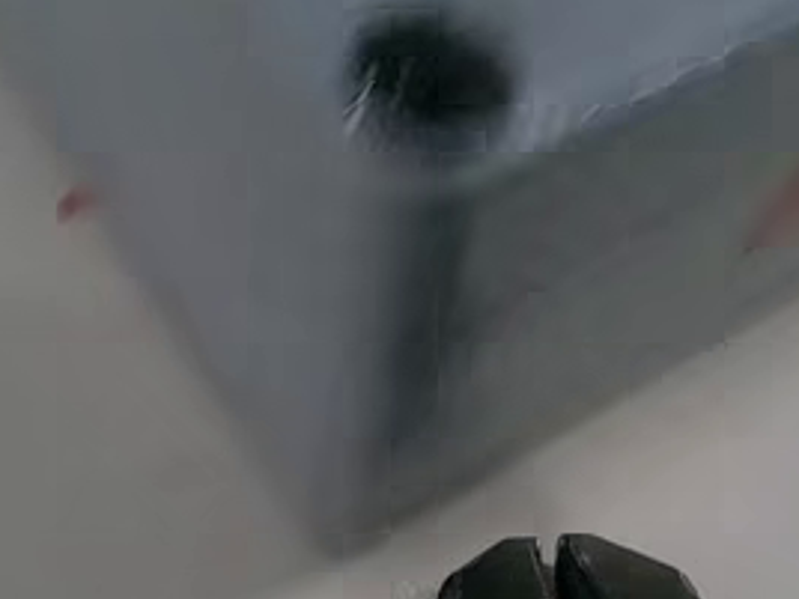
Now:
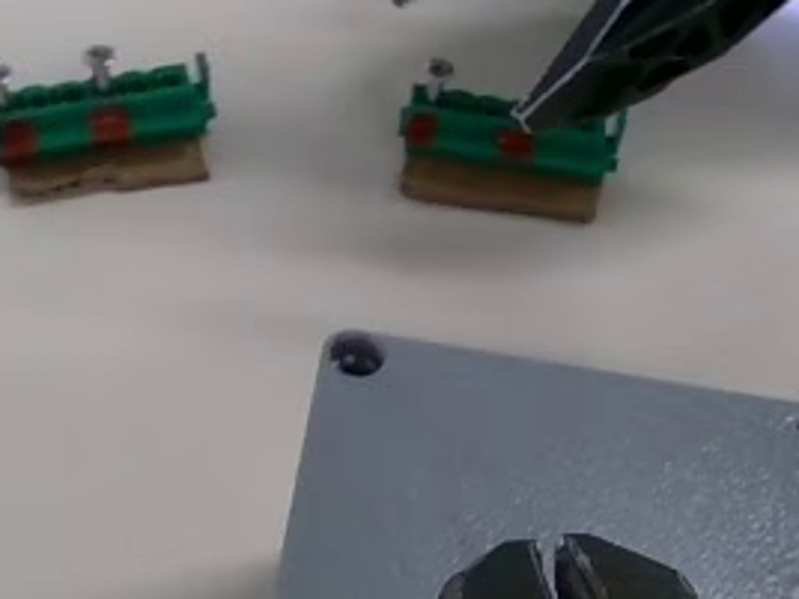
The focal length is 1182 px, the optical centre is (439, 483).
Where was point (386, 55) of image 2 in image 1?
out of view
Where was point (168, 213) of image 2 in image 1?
out of view
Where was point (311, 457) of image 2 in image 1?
moved
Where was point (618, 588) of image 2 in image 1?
on the gripper
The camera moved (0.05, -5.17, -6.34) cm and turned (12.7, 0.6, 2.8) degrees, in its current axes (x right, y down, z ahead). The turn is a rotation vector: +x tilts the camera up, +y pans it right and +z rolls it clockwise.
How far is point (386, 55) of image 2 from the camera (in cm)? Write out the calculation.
Same point in image 1: out of view, so can't triangulate
Estimated depth ≈ 29.0 cm
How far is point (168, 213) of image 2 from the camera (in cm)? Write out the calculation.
Same point in image 1: out of view, so can't triangulate
Estimated depth ≈ 25.3 cm
